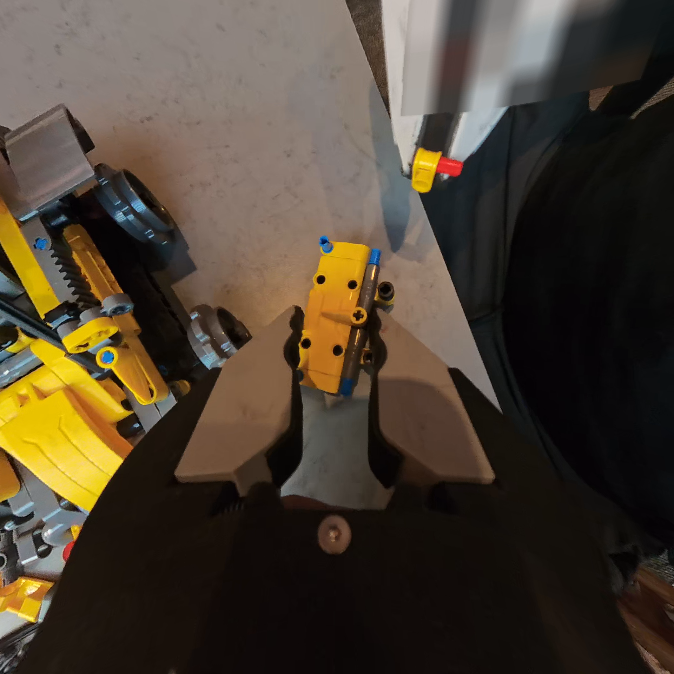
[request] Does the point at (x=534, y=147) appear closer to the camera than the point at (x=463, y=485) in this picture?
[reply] no
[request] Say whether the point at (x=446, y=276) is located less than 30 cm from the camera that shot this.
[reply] yes
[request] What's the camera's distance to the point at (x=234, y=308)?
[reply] 15.5 cm
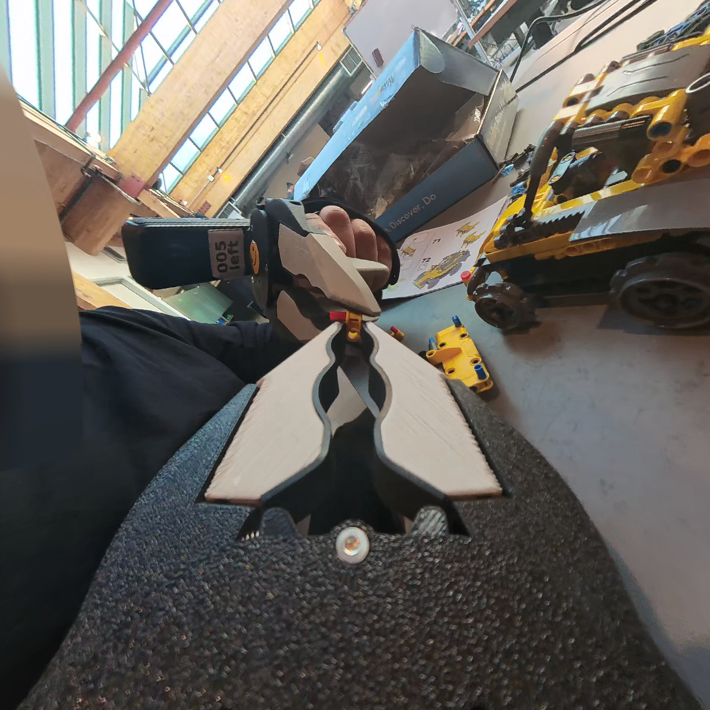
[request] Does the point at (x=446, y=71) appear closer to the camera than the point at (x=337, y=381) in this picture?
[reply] no
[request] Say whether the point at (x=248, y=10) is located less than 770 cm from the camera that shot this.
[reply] yes
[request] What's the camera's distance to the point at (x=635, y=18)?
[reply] 37.3 cm
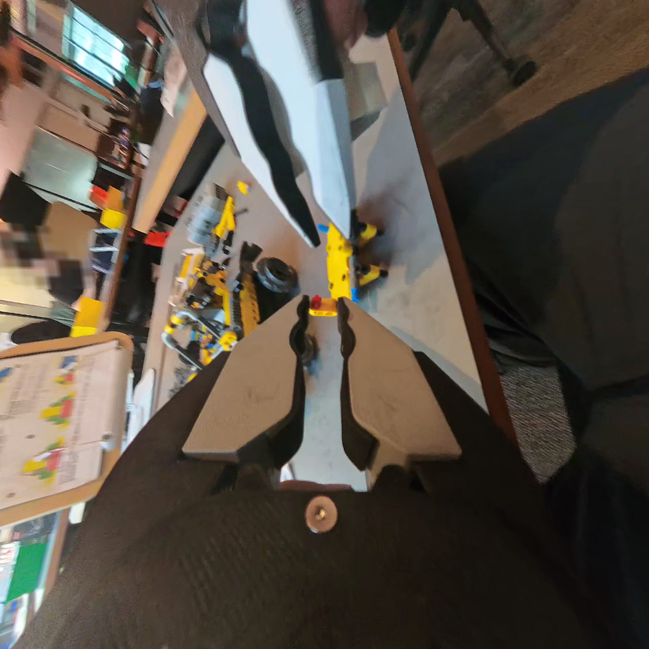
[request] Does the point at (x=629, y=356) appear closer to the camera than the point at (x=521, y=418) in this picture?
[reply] yes
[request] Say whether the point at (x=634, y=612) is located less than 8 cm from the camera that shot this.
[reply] no
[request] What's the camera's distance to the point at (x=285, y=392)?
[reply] 7.9 cm
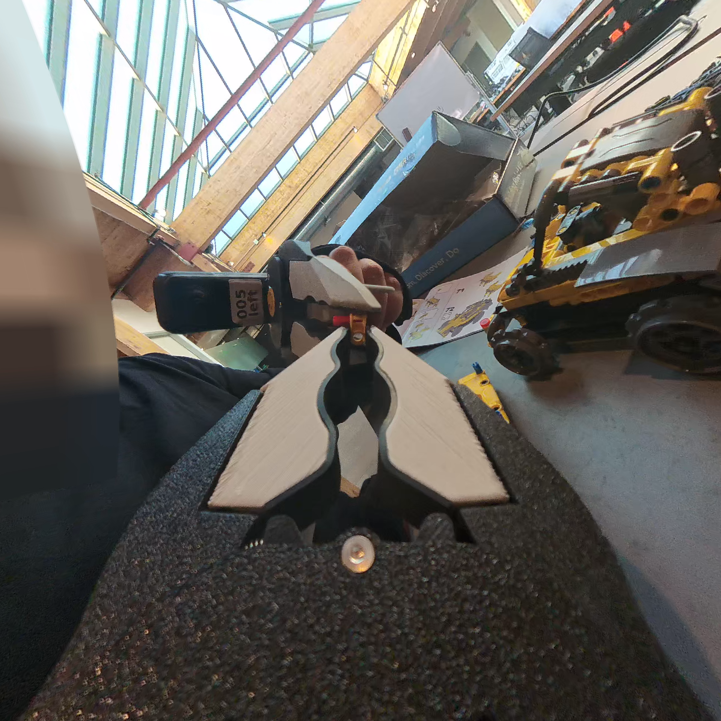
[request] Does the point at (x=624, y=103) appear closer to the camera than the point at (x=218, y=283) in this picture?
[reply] no
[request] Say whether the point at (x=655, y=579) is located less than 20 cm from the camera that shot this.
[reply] yes
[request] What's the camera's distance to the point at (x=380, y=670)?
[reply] 4.0 cm
